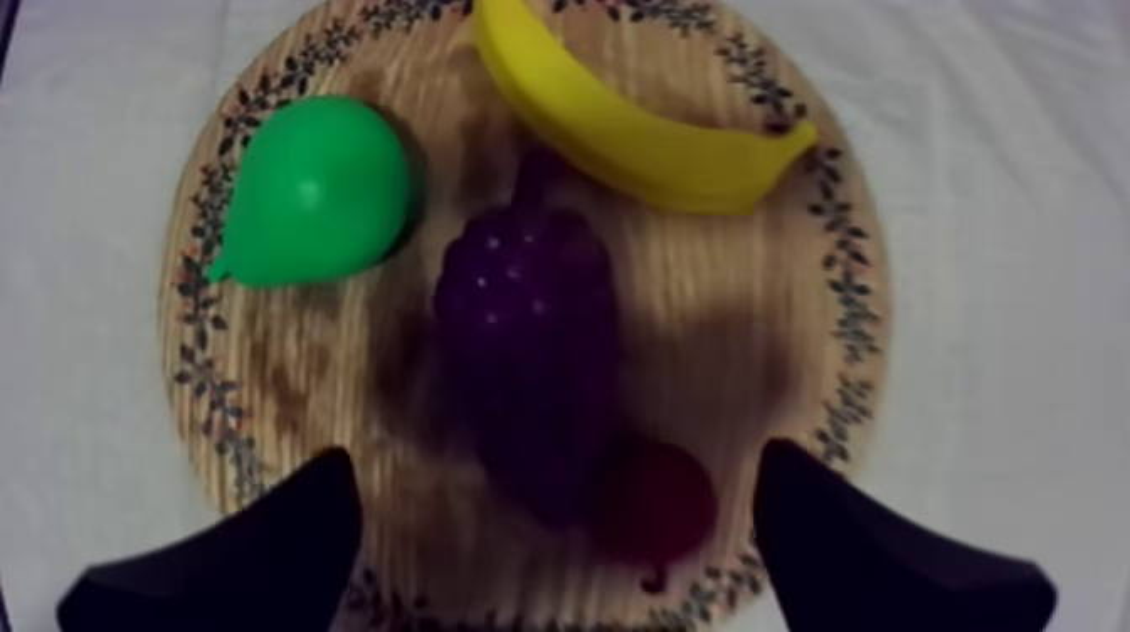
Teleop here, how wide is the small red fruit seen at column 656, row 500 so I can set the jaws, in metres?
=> I'd estimate 0.042 m.
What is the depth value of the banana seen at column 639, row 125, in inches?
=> It's about 8.8 in away.
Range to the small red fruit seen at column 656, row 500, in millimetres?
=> Somewhere near 215 mm.
